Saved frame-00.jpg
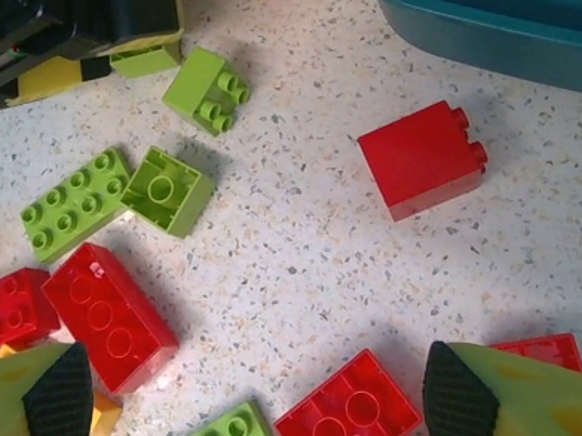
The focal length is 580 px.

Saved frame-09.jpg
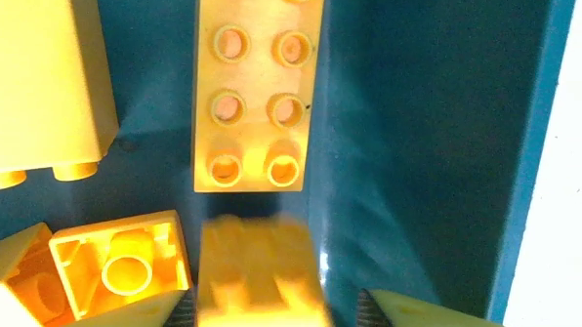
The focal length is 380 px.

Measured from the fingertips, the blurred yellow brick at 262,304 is 0.4 inches away.
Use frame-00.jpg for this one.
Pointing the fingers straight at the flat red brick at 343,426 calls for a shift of 1.3 inches to the right and 4.5 inches down.
